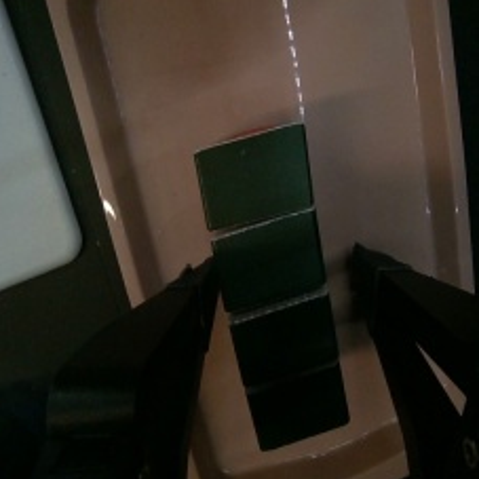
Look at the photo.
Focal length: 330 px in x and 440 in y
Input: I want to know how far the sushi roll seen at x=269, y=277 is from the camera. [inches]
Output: 4.7 inches.
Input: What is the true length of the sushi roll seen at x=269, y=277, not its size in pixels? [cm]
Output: 3.6 centimetres.
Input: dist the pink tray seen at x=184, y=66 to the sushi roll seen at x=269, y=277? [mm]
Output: 76 millimetres.
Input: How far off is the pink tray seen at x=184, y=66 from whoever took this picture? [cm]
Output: 13.9 centimetres.
